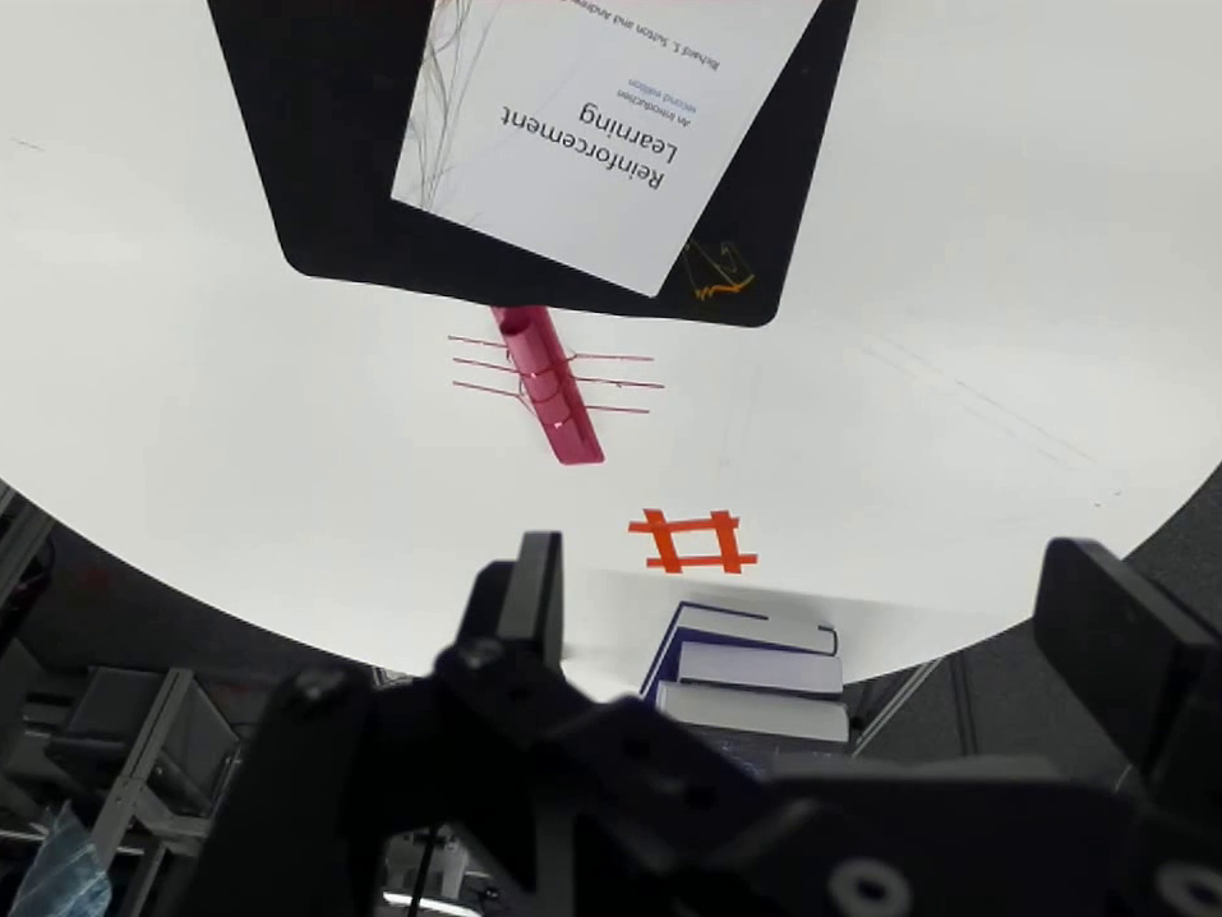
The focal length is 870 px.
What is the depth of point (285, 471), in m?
0.901
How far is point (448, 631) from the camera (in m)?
1.148
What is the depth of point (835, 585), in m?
0.954
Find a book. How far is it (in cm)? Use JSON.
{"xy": [720, 708], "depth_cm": 97.5}
